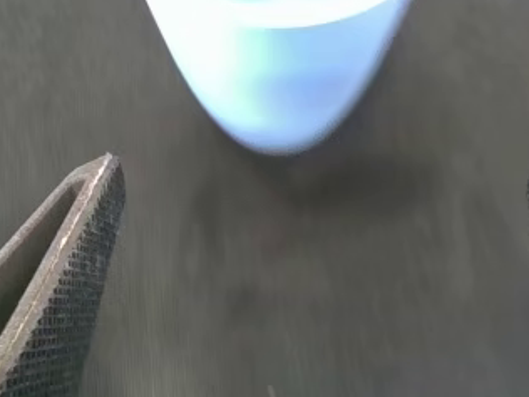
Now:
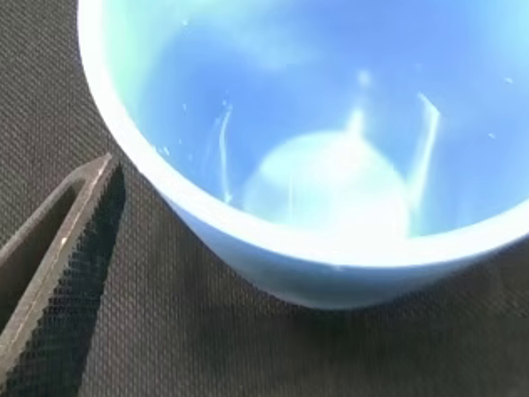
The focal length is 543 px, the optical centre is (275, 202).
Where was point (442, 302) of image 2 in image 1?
[360, 152]
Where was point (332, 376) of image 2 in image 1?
[279, 205]
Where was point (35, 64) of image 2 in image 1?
out of view
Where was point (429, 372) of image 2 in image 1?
[350, 200]
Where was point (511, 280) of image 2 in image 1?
[410, 136]
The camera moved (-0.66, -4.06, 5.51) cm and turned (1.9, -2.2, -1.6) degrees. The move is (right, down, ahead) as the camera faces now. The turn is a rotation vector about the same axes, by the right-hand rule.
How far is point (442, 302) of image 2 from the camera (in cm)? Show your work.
Same point in image 1: (360, 152)
Lens distortion: small
With the camera's turn undone = (360, 152) rotated by (-1.9, 2.2, 1.6) degrees = (382, 173)
Disparity in y = 173 - 302 = -129 px
Pixels from centre = 173 - 202 = -29 px
Depth = (focal length × move down - pixels from centre × move ahead) / disparity = (543 × (-4.06) - (-29) × 5.51) / (-129) = (-2204.58 - (-159.79)) / (-129) = -2044.79 / (-129) = 15.9 cm
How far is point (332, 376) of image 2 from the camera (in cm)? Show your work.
Same point in image 1: (279, 205)
Lens distortion: small
With the camera's turn undone = (279, 205) rotated by (-1.9, 2.2, 1.6) degrees = (300, 223)
Disparity in y = 223 - 376 = -153 px
Pixels from centre = 223 - 202 = 21 px
Depth = (focal length × move down - pixels from centre × move ahead) / disparity = (543 × (-4.06) - 21 × 5.51) / (-153) = (-2204.58 - 115.71) / (-153) = -2320.29 / (-153) = 15.2 cm
